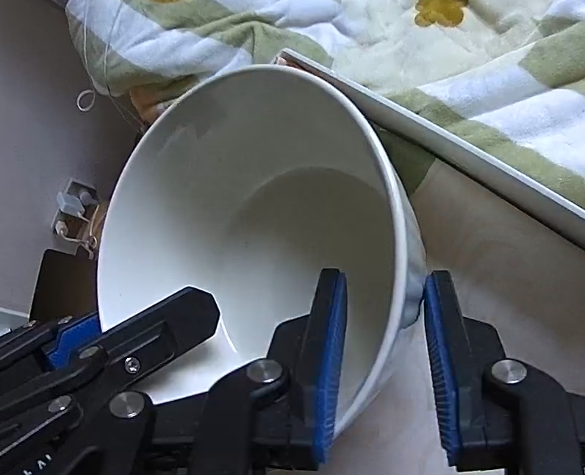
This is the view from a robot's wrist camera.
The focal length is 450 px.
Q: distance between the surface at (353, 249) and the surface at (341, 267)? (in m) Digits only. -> 0.008
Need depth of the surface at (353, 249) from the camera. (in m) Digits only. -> 0.150
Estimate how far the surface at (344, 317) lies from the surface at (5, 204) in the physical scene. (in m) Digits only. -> 1.203
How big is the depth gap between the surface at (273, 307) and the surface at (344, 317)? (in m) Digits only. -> 0.059
